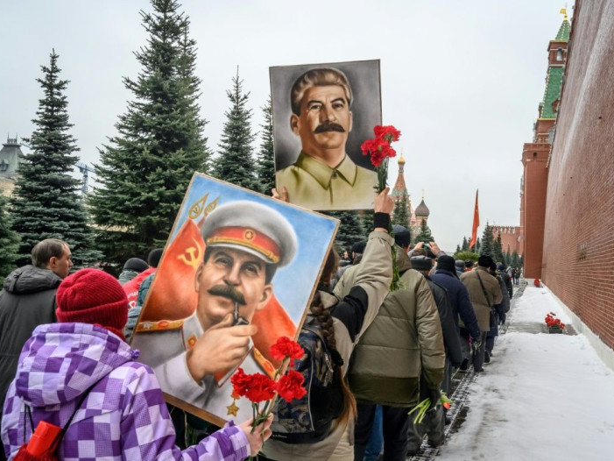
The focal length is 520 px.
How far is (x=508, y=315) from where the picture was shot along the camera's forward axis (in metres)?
20.1

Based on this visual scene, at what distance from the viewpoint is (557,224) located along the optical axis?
26.6 m

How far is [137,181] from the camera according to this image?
1864 centimetres

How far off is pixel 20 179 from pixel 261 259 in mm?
17314

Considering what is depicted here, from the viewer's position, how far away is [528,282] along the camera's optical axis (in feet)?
165

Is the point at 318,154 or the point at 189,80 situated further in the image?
the point at 189,80

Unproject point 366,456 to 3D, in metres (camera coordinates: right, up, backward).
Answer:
(0.49, -1.87, -4.34)

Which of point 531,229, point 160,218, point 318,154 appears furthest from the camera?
point 531,229

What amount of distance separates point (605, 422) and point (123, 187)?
52.7 ft

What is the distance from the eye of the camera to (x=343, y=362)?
2.53m

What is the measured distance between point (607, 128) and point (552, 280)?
21.5 metres

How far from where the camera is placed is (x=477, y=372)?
912 centimetres

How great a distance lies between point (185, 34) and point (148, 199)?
8.01 m

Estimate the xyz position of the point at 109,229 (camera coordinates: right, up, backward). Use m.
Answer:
(-7.14, 0.05, -18.95)

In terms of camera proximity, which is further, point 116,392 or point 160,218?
point 160,218

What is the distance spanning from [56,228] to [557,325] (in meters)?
15.3

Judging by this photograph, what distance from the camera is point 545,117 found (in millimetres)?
49430

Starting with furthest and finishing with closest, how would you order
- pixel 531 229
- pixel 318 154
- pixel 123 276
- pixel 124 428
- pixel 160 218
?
pixel 531 229 → pixel 160 218 → pixel 123 276 → pixel 318 154 → pixel 124 428

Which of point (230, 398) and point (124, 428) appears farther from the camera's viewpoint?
point (230, 398)

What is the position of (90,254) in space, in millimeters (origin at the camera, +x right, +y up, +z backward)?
(-7141, -793, -17355)

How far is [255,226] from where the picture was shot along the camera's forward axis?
2376 millimetres

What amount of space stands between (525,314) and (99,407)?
21.5 meters

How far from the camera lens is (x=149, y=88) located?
19.1 metres
